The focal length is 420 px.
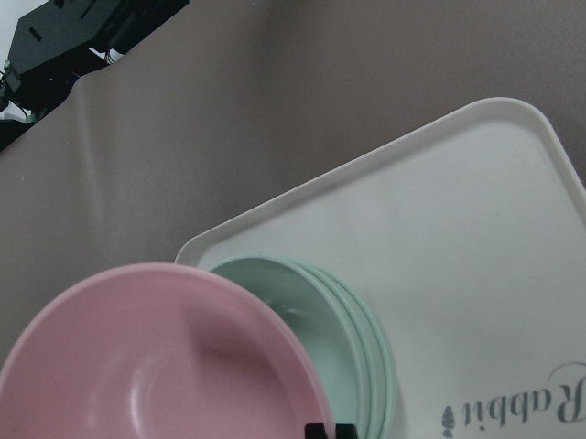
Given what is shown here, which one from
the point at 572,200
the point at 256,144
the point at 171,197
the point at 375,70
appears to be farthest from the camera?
the point at 171,197

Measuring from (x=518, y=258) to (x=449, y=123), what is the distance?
95 millimetres

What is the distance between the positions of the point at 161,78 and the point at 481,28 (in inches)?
12.84

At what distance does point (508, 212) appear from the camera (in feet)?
0.828

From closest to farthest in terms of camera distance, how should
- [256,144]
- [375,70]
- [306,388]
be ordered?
[306,388]
[375,70]
[256,144]

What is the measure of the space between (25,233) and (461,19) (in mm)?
556

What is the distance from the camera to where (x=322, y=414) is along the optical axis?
0.523 feet

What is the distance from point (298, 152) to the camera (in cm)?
34.6

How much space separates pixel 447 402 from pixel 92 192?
0.427 meters

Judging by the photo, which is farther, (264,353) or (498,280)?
(498,280)

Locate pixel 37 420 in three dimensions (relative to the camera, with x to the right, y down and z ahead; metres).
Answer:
(-0.109, 0.086, 0.179)

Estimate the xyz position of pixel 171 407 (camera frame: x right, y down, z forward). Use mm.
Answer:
(-58, 89, 200)

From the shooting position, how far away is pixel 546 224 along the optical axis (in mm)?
241

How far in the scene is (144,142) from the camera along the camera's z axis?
0.457 metres

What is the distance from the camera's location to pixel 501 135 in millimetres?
264

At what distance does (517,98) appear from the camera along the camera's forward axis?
0.870 ft

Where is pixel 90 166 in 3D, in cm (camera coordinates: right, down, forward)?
(-24.2, -6.1, 50.2)

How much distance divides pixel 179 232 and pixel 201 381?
8.65 inches

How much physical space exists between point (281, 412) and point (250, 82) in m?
0.297

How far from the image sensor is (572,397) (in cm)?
21.7

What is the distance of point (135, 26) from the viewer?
1.685 ft

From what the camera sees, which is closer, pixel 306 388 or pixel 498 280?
pixel 306 388

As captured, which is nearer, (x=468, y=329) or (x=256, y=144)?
(x=468, y=329)
